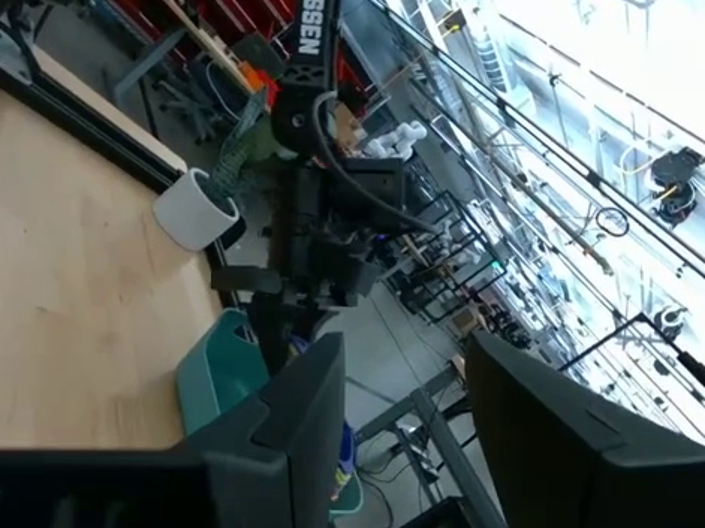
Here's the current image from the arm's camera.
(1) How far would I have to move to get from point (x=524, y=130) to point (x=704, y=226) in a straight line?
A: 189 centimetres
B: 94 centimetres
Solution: A
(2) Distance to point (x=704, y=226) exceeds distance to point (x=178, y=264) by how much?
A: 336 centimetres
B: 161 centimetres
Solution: A
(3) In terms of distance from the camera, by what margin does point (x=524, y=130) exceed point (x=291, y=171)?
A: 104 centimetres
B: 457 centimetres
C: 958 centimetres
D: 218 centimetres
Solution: B
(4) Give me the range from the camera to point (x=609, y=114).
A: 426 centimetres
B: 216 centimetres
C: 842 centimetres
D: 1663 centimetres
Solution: A
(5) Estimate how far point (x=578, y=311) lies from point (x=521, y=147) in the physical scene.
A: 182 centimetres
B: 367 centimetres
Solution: A
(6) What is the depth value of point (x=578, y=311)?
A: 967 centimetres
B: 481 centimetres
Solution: B
